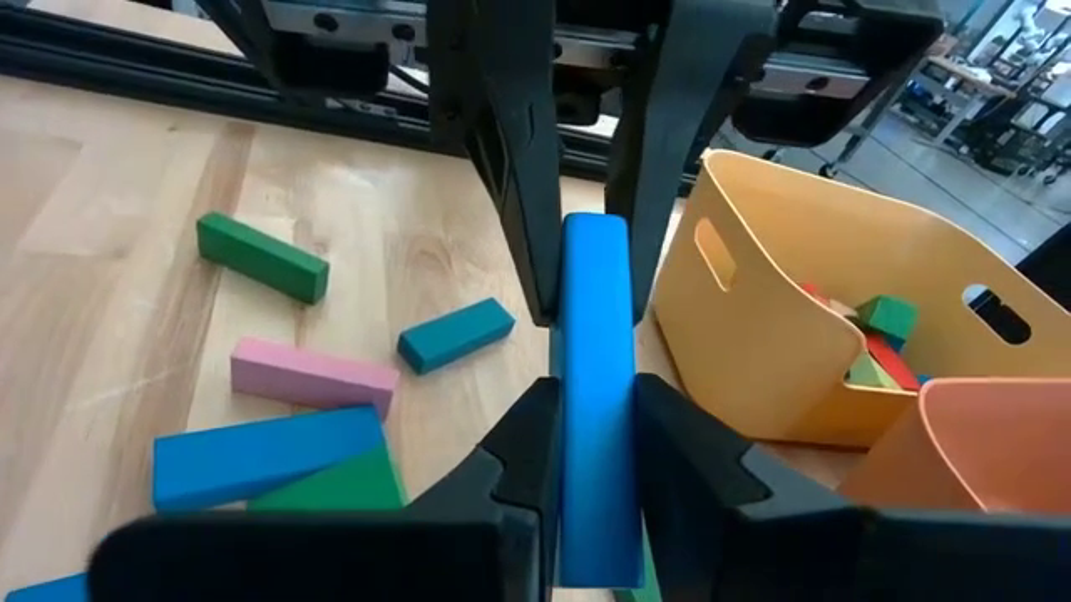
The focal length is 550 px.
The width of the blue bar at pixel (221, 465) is 2.9 centimeters.
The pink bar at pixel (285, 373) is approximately 2.6 centimeters in width.
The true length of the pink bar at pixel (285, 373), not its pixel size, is 7.2 centimeters.
